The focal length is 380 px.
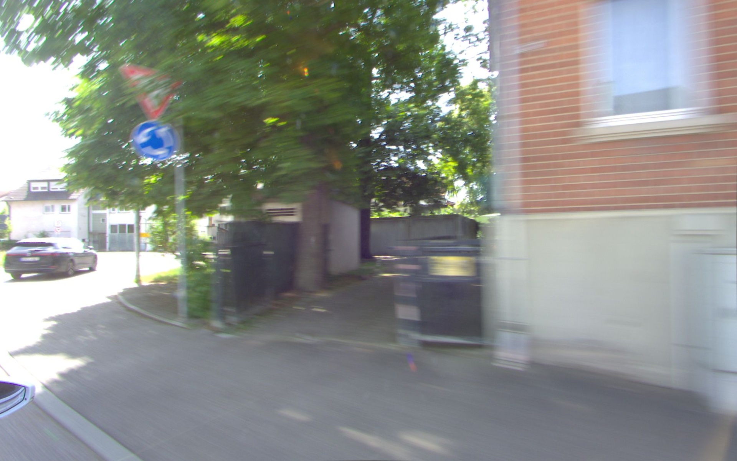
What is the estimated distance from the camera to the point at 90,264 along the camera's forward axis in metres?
16.7

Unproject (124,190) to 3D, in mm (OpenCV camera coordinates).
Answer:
(-6074, -1114, 9369)

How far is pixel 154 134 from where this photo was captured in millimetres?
5839

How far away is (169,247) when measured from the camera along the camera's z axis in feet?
38.0

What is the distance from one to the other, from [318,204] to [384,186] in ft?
37.2

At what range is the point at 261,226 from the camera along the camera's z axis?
673 centimetres

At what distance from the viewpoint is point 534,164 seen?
393cm

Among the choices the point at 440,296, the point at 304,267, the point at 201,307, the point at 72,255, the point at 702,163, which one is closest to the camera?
the point at 702,163

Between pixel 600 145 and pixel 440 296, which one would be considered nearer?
pixel 600 145

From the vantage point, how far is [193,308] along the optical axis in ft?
20.8

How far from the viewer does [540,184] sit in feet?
12.9

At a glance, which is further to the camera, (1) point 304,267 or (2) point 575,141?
(1) point 304,267

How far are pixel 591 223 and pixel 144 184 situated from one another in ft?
35.3

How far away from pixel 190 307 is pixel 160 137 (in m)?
2.69

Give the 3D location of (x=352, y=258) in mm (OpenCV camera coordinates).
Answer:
(-574, 696, 13145)

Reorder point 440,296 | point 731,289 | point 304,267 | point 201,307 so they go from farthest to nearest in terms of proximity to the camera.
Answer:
point 304,267, point 201,307, point 440,296, point 731,289

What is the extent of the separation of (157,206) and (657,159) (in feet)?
29.7

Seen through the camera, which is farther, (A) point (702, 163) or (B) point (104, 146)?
(B) point (104, 146)

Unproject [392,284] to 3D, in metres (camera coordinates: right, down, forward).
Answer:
(0.57, 1.10, 9.24)

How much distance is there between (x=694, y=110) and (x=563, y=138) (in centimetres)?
119

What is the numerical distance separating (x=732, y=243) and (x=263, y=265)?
19.9ft

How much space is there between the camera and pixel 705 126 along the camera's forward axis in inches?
135

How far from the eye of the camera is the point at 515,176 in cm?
400
